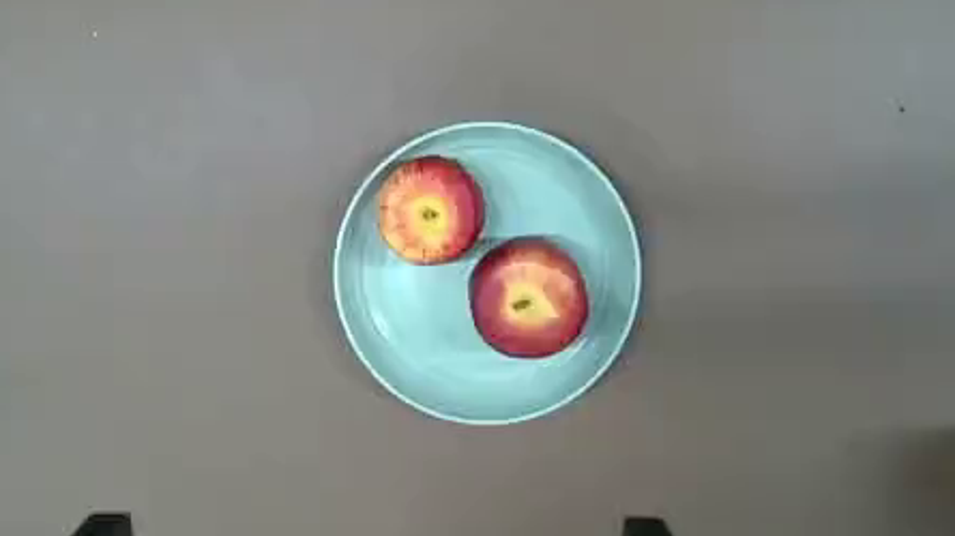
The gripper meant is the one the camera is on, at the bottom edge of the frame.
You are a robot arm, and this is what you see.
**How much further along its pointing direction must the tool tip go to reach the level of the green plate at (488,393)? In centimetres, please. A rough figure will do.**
About 40 centimetres

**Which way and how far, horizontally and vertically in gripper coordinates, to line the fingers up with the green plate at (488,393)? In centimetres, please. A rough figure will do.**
Right 4 centimetres; down 9 centimetres

